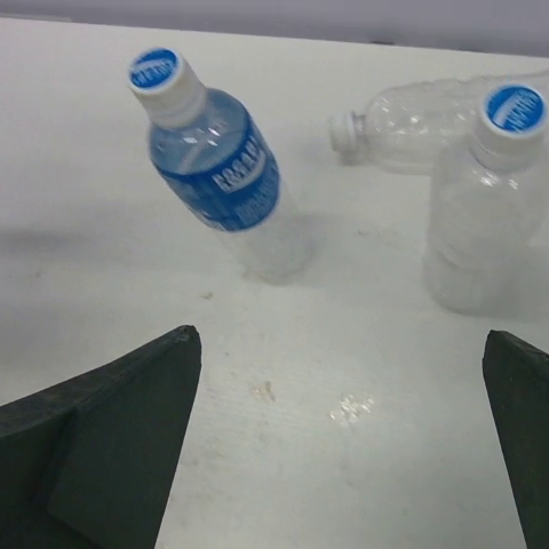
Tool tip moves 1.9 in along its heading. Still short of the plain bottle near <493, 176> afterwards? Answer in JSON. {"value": true}
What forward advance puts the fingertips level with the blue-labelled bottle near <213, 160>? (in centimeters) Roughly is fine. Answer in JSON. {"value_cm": 13}
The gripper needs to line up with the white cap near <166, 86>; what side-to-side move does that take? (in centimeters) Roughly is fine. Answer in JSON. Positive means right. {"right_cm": -8}
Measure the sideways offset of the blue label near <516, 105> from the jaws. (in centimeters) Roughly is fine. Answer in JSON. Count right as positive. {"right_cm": 7}
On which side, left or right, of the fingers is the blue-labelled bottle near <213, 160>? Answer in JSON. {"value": "left"}
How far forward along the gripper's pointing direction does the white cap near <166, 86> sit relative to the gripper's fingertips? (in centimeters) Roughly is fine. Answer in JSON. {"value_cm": 13}
